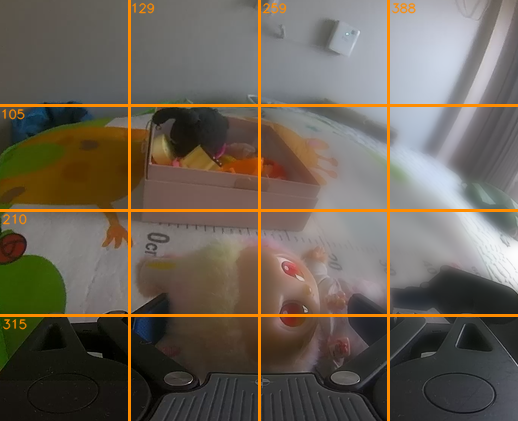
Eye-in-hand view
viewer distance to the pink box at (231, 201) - 29.3 cm
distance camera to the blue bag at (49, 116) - 86.3 cm
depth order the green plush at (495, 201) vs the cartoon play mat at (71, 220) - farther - the green plush
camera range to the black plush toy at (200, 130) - 33.4 cm
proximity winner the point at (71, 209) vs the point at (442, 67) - the point at (71, 209)
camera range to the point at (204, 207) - 28.8 cm
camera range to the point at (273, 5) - 94.5 cm
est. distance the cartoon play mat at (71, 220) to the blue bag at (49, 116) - 98.5 cm
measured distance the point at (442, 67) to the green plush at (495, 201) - 93.0 cm
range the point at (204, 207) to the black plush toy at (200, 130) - 10.8 cm
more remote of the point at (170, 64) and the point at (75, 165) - the point at (170, 64)
